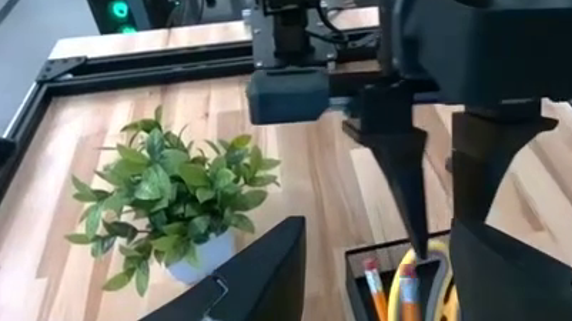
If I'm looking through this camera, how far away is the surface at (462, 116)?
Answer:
23.7 cm
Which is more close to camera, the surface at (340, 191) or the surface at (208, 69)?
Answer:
The surface at (340, 191)
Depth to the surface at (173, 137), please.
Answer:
43.0 cm
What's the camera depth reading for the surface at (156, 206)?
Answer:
35.7 cm
